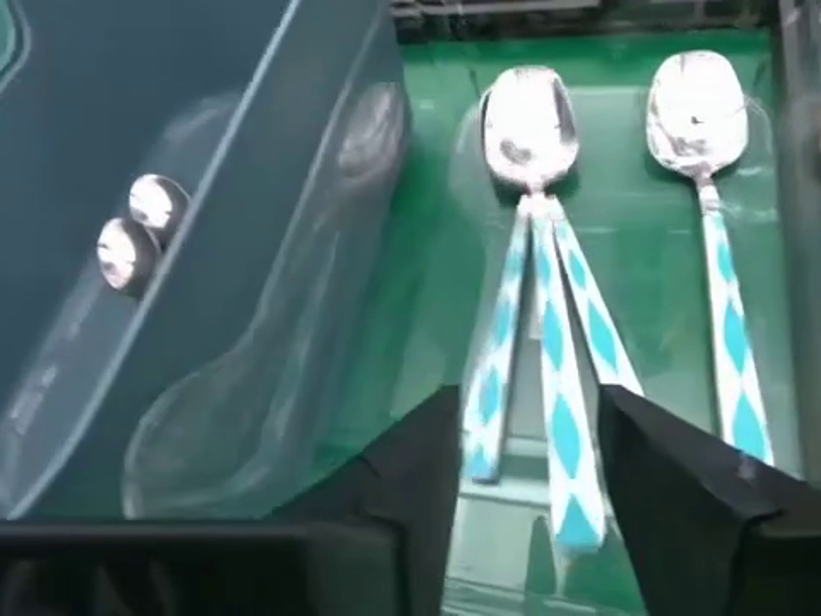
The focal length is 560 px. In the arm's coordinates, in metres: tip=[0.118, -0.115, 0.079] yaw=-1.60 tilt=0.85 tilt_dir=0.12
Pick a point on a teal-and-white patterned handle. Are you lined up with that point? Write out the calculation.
Teal-and-white patterned handle: pixel (577, 502)
Where the gripper would land, going straight down: (550, 484)
Offset right in the image ≈ 0.008 m
Offset up in the image ≈ -0.007 m
Image right, in the arm's axes = (cos(yaw), sin(yaw)) = (cos(-1.60), sin(-1.60)) = (-0.029, -1.000)
Image up, in the arm's axes = (-sin(yaw), cos(yaw)) = (1.000, -0.029)
Move = offset right × image right + offset up × image up = 0.008 × (-0.029, -1.000) + (-0.007) × (1.000, -0.029) = (-0.007, -0.008) m
New position = tip + move = (0.118, -0.115) + (-0.007, -0.008) = (0.111, -0.123) m
Distance to move = √((-0.007)² + (-0.008)²) = 0.011 m
Lined up (within 0.02 m)? 0.011 < 0.02, so yes
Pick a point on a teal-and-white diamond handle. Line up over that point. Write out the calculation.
Teal-and-white diamond handle: pixel (743, 421)
Where the gripper would land, going straight down: (550, 484)
Offset right in the image ≈ 0.063 m
Offset up in the image ≈ 0.017 m
Image right, in the arm's axes = (cos(yaw), sin(yaw)) = (cos(-1.60), sin(-1.60)) = (-0.029, -1.000)
Image up, in the arm's axes = (-sin(yaw), cos(yaw)) = (1.000, -0.029)
Move = offset right × image right + offset up × image up = 0.063 × (-0.029, -1.000) + 0.017 × (1.000, -0.029) = (0.015, -0.063) m
New position = tip + move = (0.118, -0.115) + (0.015, -0.063) = (0.133, -0.178) m
Distance to move = √(0.015² + (-0.063)²) = 0.065 m
Lined up to begin with (within 0.02 m)? 0.065 ≥ 0.02, so no
